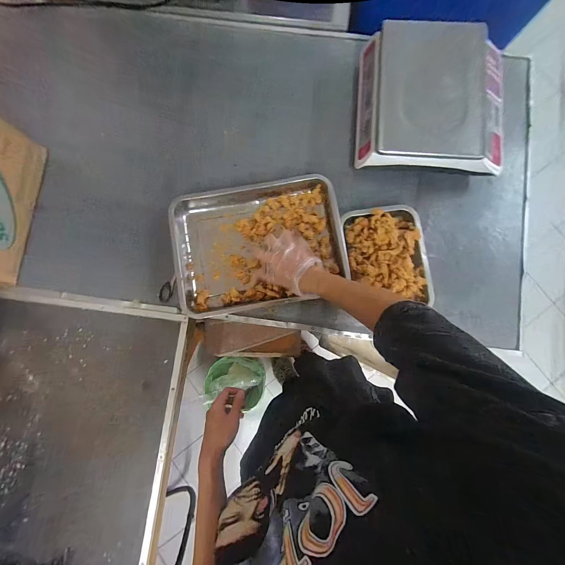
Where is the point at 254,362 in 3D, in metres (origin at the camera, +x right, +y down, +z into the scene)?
(-0.122, 0.354, 1.183)

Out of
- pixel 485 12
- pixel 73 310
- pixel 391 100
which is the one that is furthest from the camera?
pixel 485 12

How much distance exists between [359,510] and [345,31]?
102.8 centimetres

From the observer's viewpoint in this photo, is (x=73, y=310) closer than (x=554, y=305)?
Yes

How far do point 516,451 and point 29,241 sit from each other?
36.82 inches

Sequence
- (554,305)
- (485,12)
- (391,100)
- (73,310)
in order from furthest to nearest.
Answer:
(554,305) → (485,12) → (73,310) → (391,100)

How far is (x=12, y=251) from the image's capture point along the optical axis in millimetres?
629

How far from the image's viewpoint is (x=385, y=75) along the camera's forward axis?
58.6 centimetres

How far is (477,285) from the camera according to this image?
650 mm

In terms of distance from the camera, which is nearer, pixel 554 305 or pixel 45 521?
pixel 45 521

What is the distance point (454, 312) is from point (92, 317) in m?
0.875

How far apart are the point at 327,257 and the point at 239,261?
215 millimetres

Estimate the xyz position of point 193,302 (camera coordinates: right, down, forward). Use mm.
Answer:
(-211, 48, 631)

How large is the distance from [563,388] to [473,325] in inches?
52.08

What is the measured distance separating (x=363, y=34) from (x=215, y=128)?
0.488 meters

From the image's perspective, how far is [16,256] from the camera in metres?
0.638

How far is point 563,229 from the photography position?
56.59 inches

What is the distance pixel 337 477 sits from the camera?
25.3 cm

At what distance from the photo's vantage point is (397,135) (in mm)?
580

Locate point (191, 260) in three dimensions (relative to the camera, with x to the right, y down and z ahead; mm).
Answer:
(-224, -55, 661)

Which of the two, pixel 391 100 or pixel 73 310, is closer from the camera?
pixel 391 100

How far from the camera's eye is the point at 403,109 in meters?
0.580

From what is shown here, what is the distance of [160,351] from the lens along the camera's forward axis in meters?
0.638
